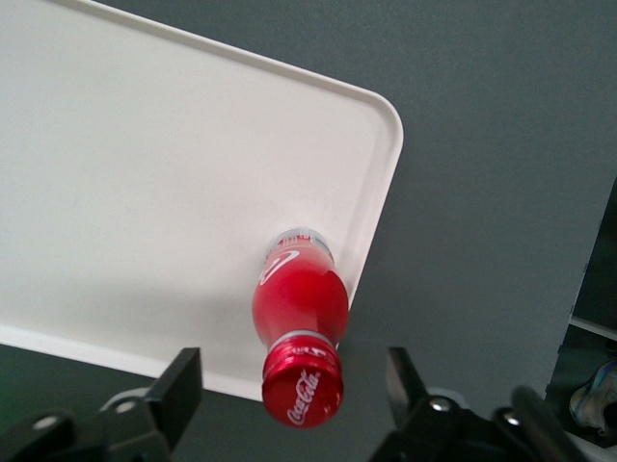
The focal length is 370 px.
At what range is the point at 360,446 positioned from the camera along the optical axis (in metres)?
0.323

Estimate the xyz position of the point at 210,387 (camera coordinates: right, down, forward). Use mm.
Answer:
(-84, 128, 302)

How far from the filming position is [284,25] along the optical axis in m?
0.267

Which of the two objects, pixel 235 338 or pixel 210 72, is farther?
pixel 235 338

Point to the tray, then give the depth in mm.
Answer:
[145,221], 280 mm

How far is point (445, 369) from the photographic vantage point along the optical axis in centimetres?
32.2

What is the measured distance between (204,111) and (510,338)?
0.317 metres

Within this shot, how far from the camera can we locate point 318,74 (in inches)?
10.77

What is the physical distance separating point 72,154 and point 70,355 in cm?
15.1

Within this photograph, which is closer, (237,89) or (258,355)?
(237,89)

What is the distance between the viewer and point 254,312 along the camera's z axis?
194 mm

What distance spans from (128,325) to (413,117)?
274mm

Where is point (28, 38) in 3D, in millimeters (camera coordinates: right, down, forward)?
(-195, -133, 253)

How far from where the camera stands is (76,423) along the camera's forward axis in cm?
9.5

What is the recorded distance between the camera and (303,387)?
0.138 metres

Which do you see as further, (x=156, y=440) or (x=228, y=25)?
(x=228, y=25)

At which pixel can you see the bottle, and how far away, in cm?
(300, 303), 17.5 cm

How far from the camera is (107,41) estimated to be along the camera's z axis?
0.258m

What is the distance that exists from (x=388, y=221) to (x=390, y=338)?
3.90 inches
